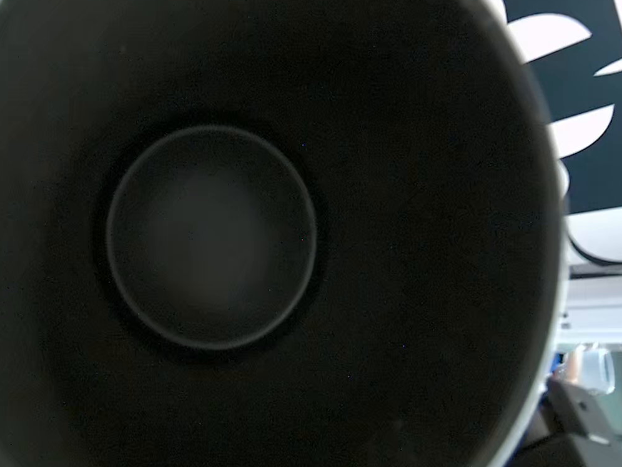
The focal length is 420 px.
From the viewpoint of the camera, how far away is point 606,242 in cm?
78.8

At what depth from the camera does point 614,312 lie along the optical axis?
42.3 centimetres

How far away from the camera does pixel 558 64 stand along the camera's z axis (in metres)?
0.647

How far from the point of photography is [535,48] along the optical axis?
2.114 ft

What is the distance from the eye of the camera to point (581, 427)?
13.0 centimetres

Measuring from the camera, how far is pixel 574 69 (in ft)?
2.117

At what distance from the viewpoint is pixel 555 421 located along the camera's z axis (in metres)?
0.133

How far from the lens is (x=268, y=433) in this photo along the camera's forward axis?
0.083 m

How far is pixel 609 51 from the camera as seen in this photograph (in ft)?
2.027
